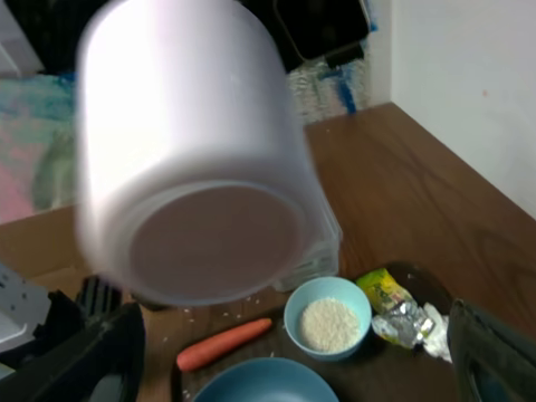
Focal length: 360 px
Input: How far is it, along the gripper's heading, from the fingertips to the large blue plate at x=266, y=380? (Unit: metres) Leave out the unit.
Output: 0.251
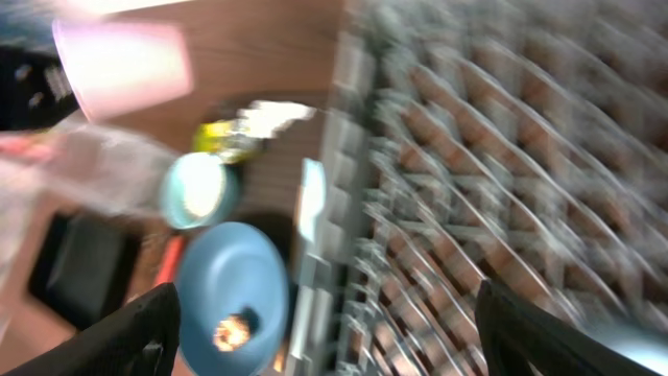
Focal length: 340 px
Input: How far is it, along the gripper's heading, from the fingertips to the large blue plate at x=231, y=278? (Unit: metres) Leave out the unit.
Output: 0.319
